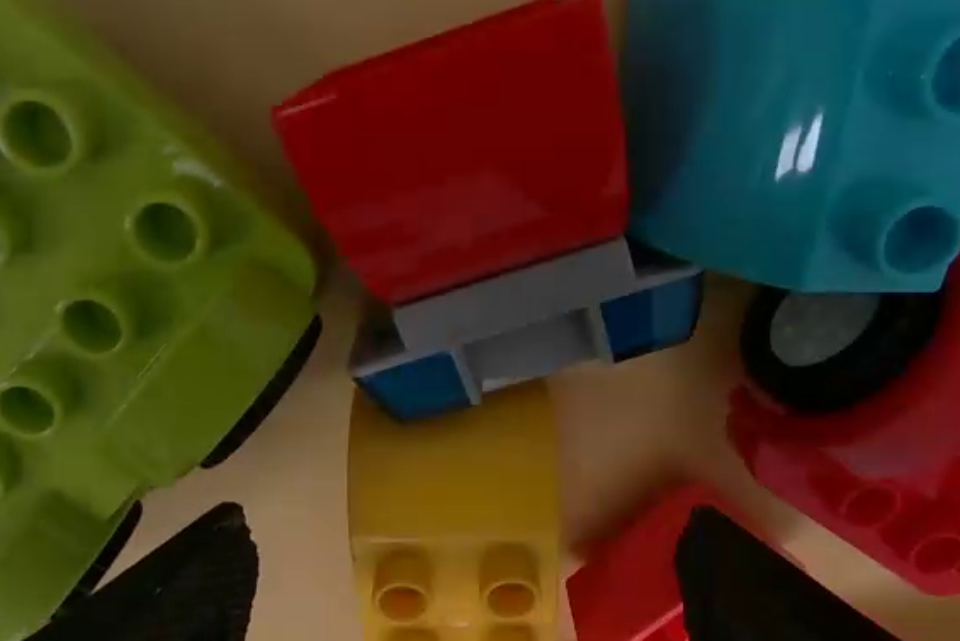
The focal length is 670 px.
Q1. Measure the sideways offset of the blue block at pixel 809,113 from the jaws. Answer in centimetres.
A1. right 3.5 cm

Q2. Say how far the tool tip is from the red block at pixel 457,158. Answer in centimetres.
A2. 5.6 cm

